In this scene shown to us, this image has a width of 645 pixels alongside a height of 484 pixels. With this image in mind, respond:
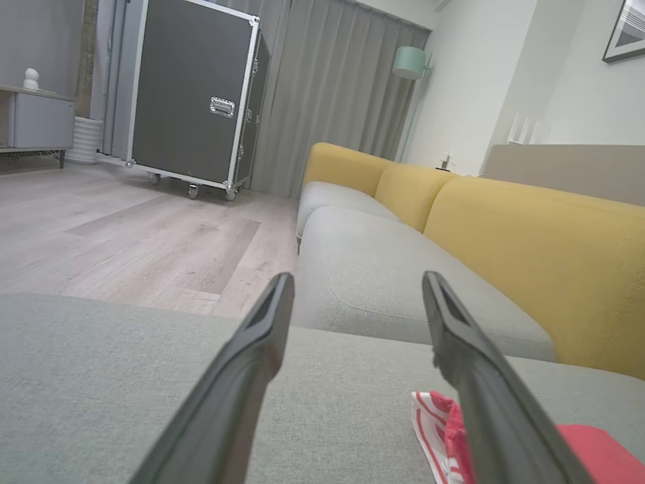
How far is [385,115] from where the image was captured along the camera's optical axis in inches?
140.00

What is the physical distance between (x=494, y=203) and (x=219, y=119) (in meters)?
1.979

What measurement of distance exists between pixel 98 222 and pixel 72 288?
27.54 inches

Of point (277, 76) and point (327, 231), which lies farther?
point (277, 76)

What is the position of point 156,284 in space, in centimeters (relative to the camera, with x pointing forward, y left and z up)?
(121.5, 58.7, -15.3)

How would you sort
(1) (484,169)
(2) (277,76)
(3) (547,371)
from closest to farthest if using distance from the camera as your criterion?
1. (3) (547,371)
2. (1) (484,169)
3. (2) (277,76)

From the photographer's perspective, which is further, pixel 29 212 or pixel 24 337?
pixel 29 212

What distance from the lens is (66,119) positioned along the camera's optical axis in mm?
2389

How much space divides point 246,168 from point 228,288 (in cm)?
200.3

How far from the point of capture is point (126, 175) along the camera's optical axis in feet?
9.100

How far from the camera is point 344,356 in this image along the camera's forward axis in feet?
1.231

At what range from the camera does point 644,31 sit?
3.893ft

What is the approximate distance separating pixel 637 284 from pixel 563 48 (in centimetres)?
170.5

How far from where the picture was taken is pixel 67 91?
9.204ft

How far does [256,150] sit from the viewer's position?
3.519 m

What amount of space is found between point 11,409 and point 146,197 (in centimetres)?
231.5

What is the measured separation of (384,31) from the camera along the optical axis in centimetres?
335.2

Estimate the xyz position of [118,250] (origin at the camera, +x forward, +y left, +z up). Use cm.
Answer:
(141.5, 83.5, -3.6)

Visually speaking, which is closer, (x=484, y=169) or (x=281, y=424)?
(x=281, y=424)

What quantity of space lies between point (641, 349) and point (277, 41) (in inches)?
143.91

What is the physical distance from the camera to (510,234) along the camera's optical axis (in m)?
1.003

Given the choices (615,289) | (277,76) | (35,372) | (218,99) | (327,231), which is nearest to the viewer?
(35,372)

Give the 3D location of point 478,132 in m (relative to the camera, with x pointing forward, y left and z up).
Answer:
(1.947, -0.955, 0.677)
